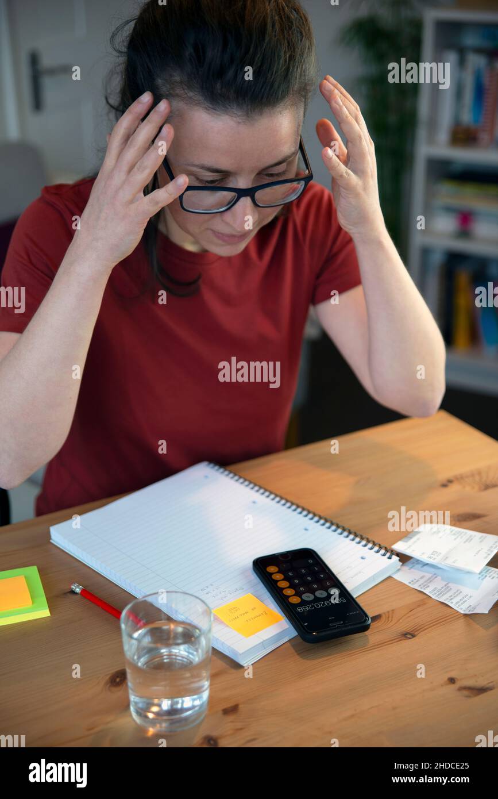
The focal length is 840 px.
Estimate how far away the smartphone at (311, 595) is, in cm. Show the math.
Edge pixels: (253, 560), (368, 629)
Actual size across the view ≈ 14.4 cm
Apparent size = √((368 - 253)² + (629 - 560)²) = 134 px
Distance = focal length × actual size / apparent size = 840 × 14.4 / 134 = 90.3 cm
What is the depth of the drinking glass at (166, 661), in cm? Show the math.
Edge pixels: (166, 590), (166, 733)
Actual size across the view ≈ 13.1 cm
Apparent size = 733 - 590 = 143 px
Distance = focal length × actual size / apparent size = 840 × 13.1 / 143 = 77.0 cm
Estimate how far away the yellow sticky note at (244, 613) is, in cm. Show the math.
Edge pixels: (213, 612), (283, 620)
Actual size across the view ≈ 7.5 cm
Apparent size = √((283 - 213)² + (620 - 612)²) = 70 px
Distance = focal length × actual size / apparent size = 840 × 7.5 / 70 = 90.0 cm
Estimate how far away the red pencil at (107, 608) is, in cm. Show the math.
Edge pixels: (70, 587), (144, 626)
Actual size across the view ≈ 9.1 cm
Apparent size = √((144 - 70)² + (626 - 587)²) = 84 px
Distance = focal length × actual size / apparent size = 840 × 9.1 / 84 = 91.0 cm
